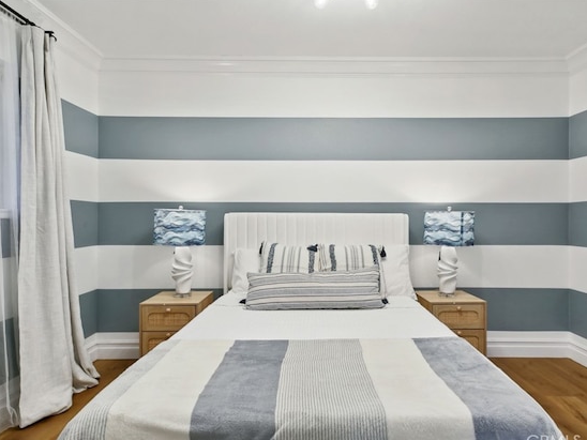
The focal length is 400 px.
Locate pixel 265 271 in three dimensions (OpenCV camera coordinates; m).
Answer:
(-0.22, 0.40, 3.11)

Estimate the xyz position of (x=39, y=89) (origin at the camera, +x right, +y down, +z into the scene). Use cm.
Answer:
(-162, -83, 262)

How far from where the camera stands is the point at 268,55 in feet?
11.5

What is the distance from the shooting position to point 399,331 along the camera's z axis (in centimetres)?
225

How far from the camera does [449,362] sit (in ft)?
5.80

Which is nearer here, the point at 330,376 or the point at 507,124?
the point at 330,376

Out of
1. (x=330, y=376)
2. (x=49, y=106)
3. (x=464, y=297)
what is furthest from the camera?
(x=464, y=297)

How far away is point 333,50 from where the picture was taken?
3370 mm

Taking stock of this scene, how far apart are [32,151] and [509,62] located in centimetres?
376

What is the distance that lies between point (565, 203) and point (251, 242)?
2.81m

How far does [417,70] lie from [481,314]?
2.13m

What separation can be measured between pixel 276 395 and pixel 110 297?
268 cm

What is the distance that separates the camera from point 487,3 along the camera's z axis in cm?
263

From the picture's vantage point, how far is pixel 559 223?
3.56 m

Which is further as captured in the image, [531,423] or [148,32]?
[148,32]

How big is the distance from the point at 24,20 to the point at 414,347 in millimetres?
3003

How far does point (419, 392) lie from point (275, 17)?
2.54 meters

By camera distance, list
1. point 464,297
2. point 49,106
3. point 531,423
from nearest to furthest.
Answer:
point 531,423 < point 49,106 < point 464,297

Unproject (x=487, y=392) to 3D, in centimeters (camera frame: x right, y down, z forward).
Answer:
(71, 63, 146)

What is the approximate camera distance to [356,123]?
11.8ft

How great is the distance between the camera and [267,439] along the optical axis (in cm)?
130

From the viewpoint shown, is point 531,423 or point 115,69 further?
point 115,69

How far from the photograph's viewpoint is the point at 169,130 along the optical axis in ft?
11.9
